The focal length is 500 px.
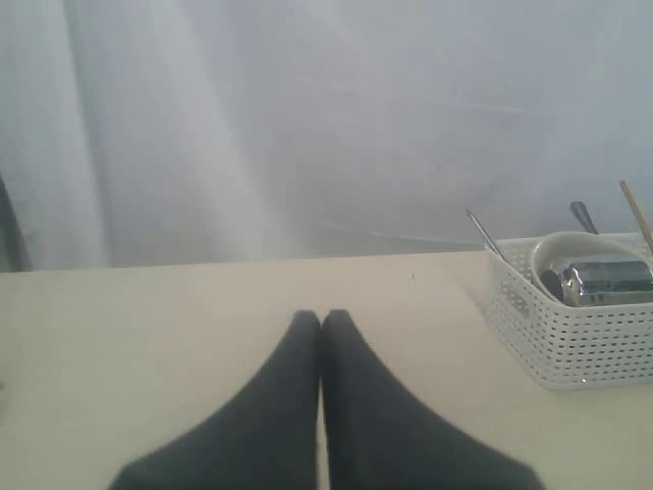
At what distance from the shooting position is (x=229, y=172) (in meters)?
0.786

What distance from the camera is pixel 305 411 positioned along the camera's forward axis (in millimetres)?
73

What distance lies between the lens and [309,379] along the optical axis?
8.5cm

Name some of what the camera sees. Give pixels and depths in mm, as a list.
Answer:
- basket (571,342): 430 mm

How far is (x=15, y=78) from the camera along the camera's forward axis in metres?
0.667

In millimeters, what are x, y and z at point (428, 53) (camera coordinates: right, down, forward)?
(151, -249, 745)

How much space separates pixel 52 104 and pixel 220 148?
0.754 feet

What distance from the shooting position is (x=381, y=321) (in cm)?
57.2

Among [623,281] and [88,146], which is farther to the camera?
[88,146]

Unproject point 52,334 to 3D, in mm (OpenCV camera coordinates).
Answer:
(-287, 118, 534)

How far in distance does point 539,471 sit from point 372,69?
1.849 feet

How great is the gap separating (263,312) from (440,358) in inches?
8.11

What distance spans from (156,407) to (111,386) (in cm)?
5.7

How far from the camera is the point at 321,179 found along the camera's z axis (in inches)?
32.61

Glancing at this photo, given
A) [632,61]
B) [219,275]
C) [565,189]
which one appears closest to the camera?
[219,275]

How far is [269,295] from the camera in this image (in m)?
0.623

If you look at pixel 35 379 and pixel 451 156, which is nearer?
pixel 35 379

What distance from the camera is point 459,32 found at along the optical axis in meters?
0.731
